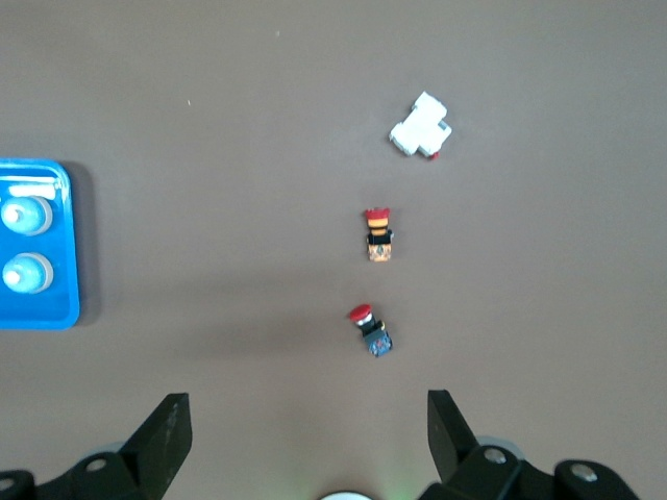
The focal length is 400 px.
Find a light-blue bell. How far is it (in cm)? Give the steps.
Position in the image: (26, 214)
Opposite edges: (26, 197), (26, 234)
Apparent size = 234 - 197 = 37 px
True size: about 5.8 cm
Depth = focal length * true size / apparent size = 400 * 5.8 / 37 = 62.7 cm
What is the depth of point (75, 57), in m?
0.602
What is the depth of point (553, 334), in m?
0.639
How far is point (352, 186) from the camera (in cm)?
61.6
